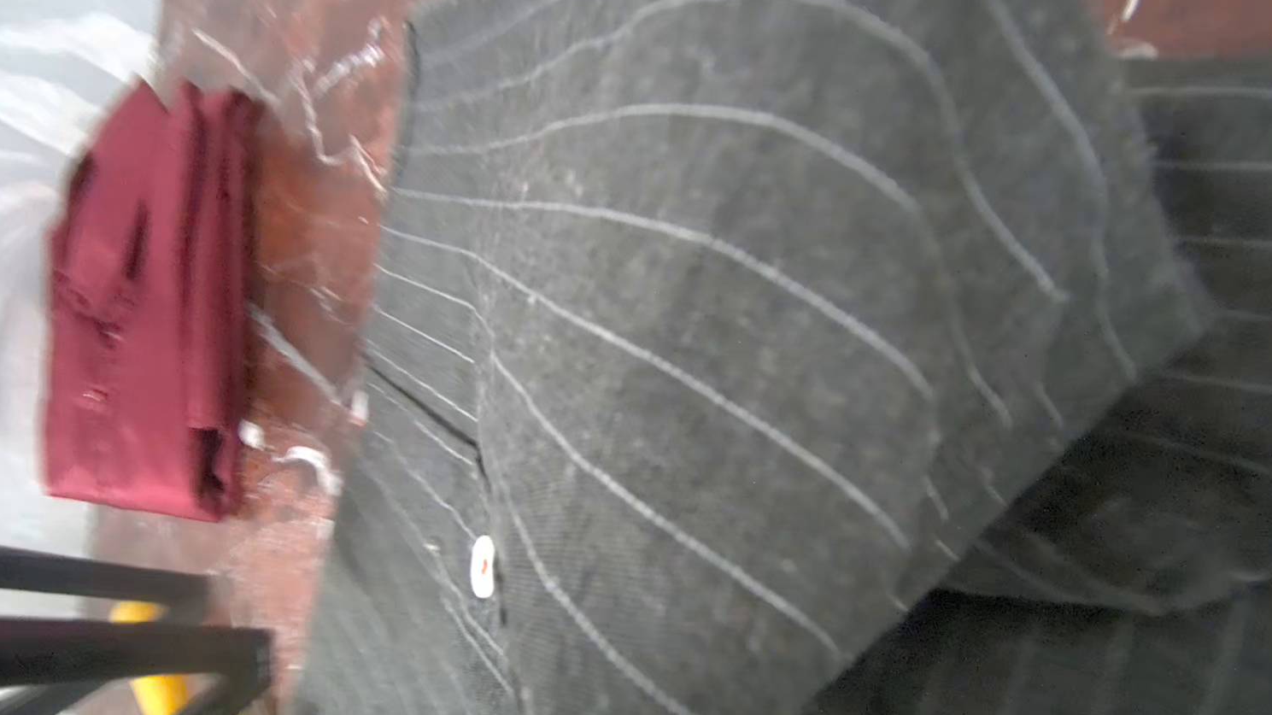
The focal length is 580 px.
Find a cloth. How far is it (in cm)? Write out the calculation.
Pixel: (148, 244)
Edge pixels: (138, 509), (157, 96)
Apparent size = √((157 − 138)² + (509 − 96)²) = 413 px
Actual size ≈ 23.5 cm
Depth = focal length × actual size / apparent size = 580 × 23.5 / 413 = 33.0 cm
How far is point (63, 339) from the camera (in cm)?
42.1
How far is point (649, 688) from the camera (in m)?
0.07
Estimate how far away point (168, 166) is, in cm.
31.8
